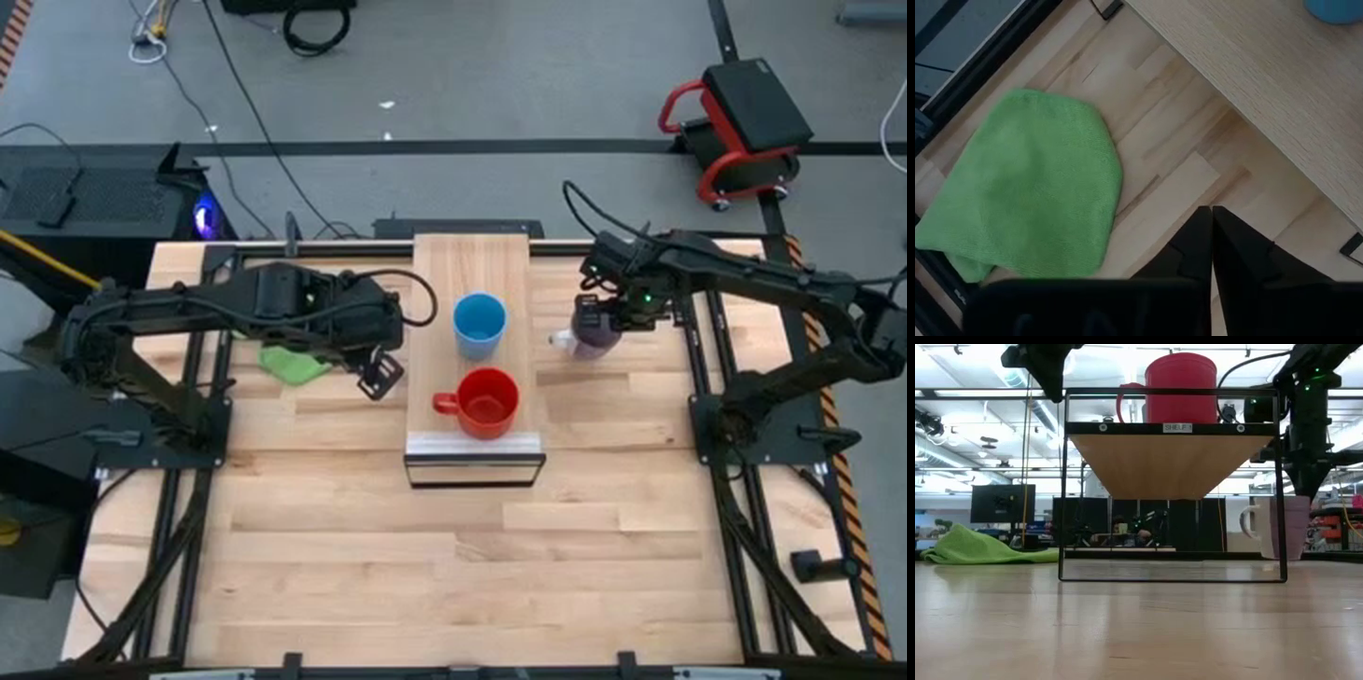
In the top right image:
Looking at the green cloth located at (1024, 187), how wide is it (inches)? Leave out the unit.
8.2
